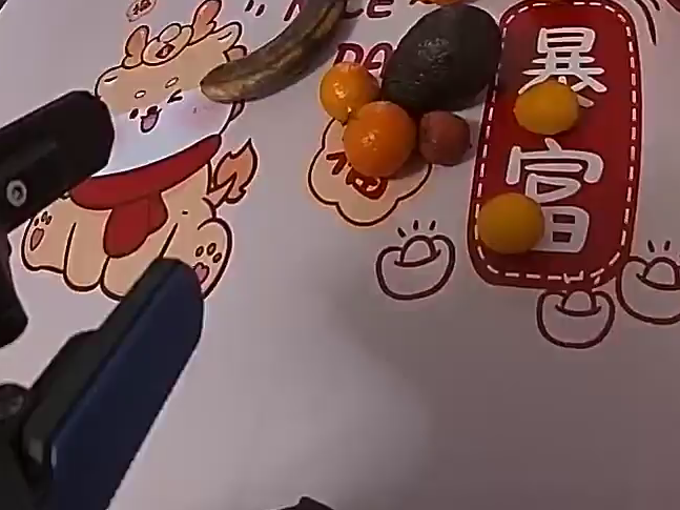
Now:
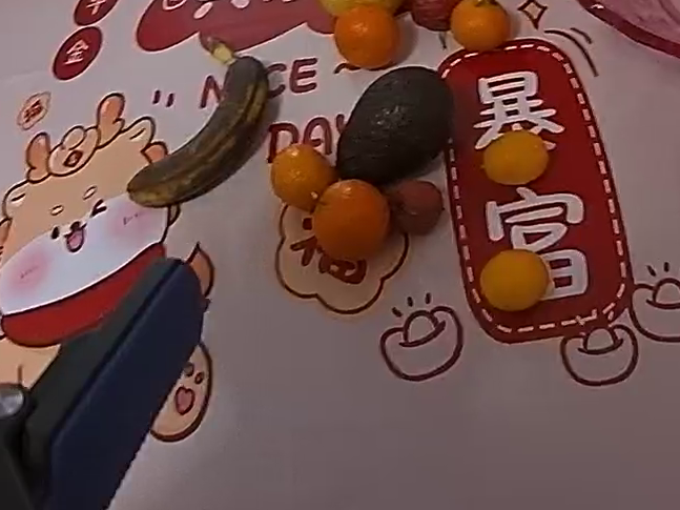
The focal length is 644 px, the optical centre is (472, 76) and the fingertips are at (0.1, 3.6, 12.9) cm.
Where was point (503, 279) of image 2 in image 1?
[499, 221]
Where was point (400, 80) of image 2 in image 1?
[450, 16]
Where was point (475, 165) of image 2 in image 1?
[508, 109]
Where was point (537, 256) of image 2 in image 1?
[542, 206]
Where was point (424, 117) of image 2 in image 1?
[461, 53]
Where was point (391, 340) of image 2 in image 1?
[388, 257]
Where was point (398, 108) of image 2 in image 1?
[439, 42]
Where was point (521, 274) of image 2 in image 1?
[518, 220]
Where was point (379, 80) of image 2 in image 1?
[432, 13]
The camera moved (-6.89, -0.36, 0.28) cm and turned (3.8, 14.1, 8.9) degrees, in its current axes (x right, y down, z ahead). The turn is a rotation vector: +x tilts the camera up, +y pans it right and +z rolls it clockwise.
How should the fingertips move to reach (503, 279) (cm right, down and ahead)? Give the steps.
In image 1: (499, 221)
Lens distortion: small
Without the rotation = (499, 221) rotated by (-3.8, -14.1, -8.9) degrees = (365, 276)
Disparity in x = 365 − 503 = -138 px
Pixels from centre = 365 − 472 = -107 px
Depth = (focal length × move right − pixels from centre × move ahead) / disparity = (644 × (-6.89) − (-107) × 0.28) / (-138) = (-4437.16 − (-29.96)) / (-138) = -4407.2 / (-138) = 31.9 cm
Right of the camera ≈ 1.6 cm
Down from the camera ≈ 10.4 cm
Offset = (right, down, depth) − fingertips = (1.6, 10.4, 31.9) − (0.1, 3.6, 12.9) = (1.5, 6.8, 19.0) cm
Would the fingertips close on that exact spot? no
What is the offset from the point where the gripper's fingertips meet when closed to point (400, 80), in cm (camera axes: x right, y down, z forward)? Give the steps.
In image 1: (450, 16)
Lens distortion: small
Without the rotation = (450, 16) rotated by (-3.8, -14.1, -8.9) degrees = (281, 74)
Disparity in x = 281 − 400 = -119 px
Pixels from centre = 281 − 472 = -191 px
Depth = (focal length × move right − pixels from centre × move ahead) / disparity = (644 × (-6.89) − (-191) × 0.28) / (-119) = (-4437.16 − (-53.48)) / (-119) = -4383.68 / (-119) = 36.8 cm
Right of the camera = (x − centre x) × depth / focal length = (400 − 472) × 36.8 / 644 = -4.1 cm
Down from the camera = (y − centre y) × depth / focal length = (80 − 76) × 36.8 / 644 = 0.2 cm
Offset = (right, down, depth) − fingertips = (-4.1, 0.2, 36.8) − (0.1, 3.6, 12.9) = (-4.2, -3.4, 23.9) cm
Would the fingertips close on that exact spot? no
